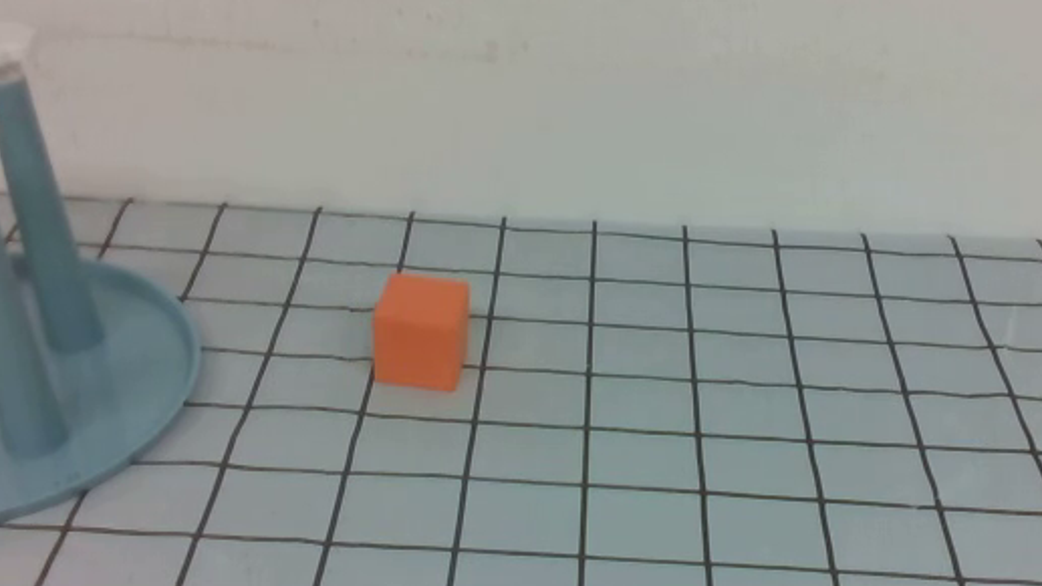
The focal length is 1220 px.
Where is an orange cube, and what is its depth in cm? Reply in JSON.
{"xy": [422, 333], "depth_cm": 53.3}
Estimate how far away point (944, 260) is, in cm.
66.5
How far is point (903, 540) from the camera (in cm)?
49.8
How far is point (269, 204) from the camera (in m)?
0.658
